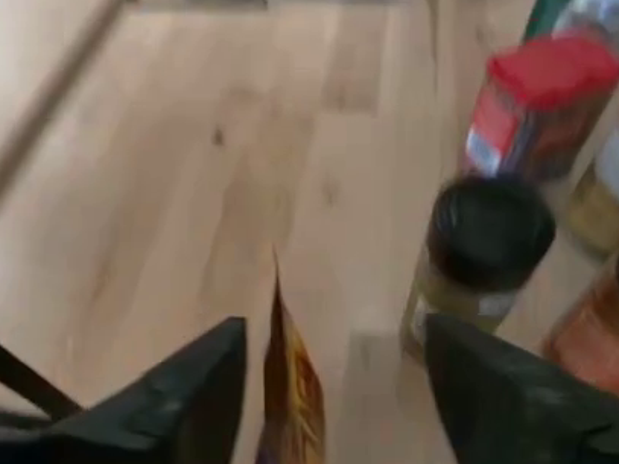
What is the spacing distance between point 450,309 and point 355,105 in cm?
22.2

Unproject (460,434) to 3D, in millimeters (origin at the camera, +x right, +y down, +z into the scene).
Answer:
(27, 36, 88)

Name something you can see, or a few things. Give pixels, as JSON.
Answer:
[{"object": "thin orange-brown packet", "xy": [291, 414]}]

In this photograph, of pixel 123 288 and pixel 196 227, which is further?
pixel 196 227

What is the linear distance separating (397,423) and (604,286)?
0.371 ft

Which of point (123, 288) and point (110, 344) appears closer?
point (110, 344)

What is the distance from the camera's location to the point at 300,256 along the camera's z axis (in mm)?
306

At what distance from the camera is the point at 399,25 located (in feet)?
1.470

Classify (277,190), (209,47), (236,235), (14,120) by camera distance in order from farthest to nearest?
(209,47)
(14,120)
(277,190)
(236,235)

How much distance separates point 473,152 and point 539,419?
279 millimetres

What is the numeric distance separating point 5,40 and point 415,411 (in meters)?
0.500

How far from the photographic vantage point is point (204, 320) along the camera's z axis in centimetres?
28.2

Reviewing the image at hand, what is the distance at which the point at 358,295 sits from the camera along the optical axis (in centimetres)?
28.8

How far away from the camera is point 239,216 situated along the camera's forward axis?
327mm

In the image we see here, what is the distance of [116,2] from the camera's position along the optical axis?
1.636 feet

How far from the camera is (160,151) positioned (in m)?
0.368

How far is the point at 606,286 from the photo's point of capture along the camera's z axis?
202mm

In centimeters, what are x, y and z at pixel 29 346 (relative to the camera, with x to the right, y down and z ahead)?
(-16.3, 6.6, 27.6)
